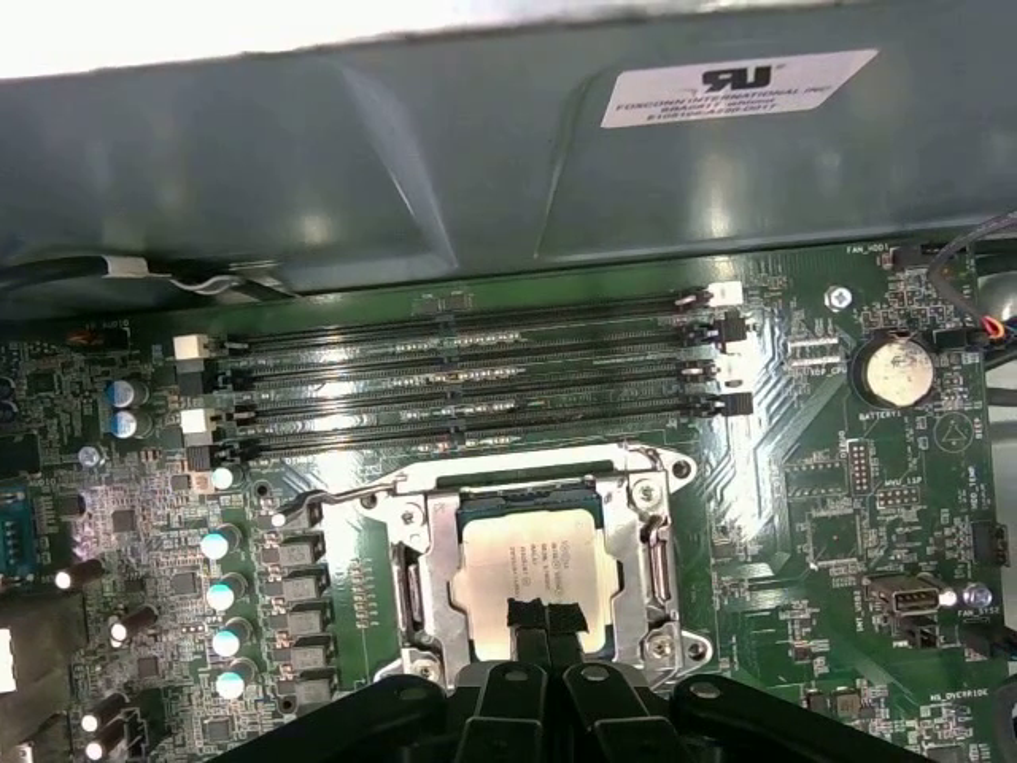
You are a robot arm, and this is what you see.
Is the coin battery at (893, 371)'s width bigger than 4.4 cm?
no
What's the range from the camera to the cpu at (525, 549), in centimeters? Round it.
approximately 18 cm
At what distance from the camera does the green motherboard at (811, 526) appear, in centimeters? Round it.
approximately 19 cm
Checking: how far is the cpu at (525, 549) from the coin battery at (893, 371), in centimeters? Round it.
approximately 12 cm
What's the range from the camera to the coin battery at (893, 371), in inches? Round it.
approximately 7 in
